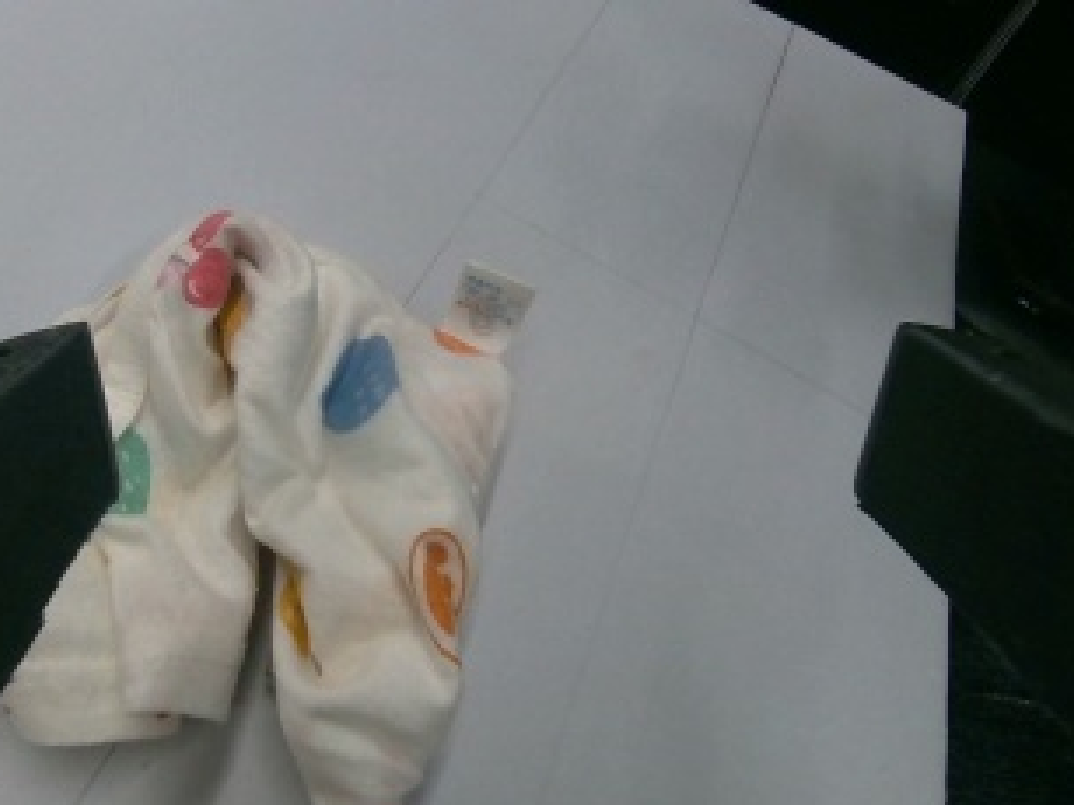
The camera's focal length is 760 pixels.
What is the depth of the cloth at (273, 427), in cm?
16.6
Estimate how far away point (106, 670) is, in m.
0.151
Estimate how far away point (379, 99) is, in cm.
29.0
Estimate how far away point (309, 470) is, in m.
0.174
